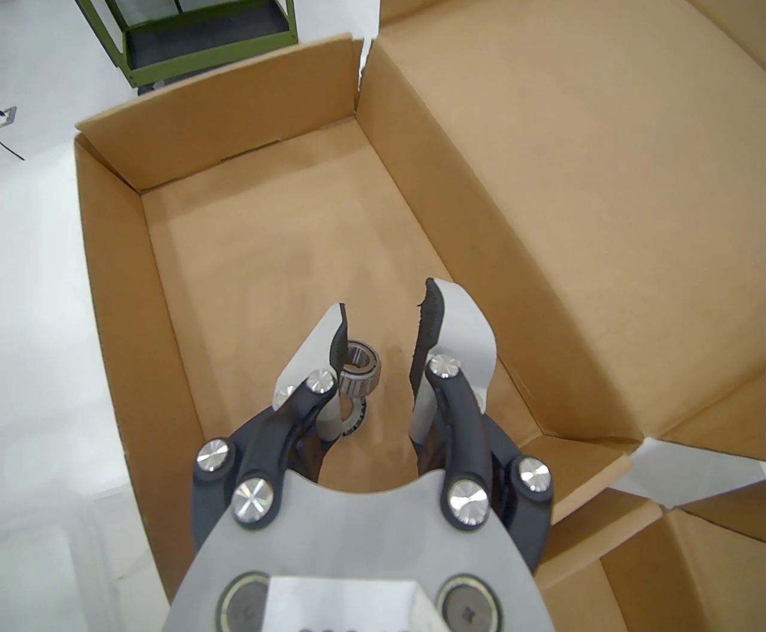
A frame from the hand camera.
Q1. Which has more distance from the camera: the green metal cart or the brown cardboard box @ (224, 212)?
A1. Looks like the green metal cart.

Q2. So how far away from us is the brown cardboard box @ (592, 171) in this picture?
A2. Around 148 mm.

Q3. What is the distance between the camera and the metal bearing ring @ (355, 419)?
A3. Somewhere near 166 mm.

